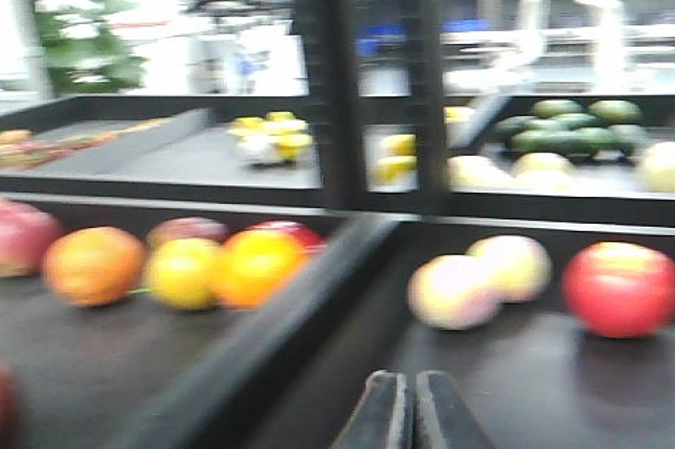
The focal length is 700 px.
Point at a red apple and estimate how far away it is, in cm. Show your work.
Position in the image: (621, 286)
Edges: (622, 242), (622, 336)
Apparent size = 336 - 242 = 94 px
True size: about 9.4 cm
Depth = focal length * true size / apparent size = 700 * 9.4 / 94 = 70.0 cm
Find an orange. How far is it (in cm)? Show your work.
Position in the image: (92, 265)
Edges: (94, 228), (94, 305)
Apparent size = 305 - 228 = 77 px
True size: about 8.9 cm
Depth = focal length * true size / apparent size = 700 * 8.9 / 77 = 80.9 cm
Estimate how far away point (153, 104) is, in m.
1.859
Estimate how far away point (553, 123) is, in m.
1.326
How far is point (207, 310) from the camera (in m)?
0.805
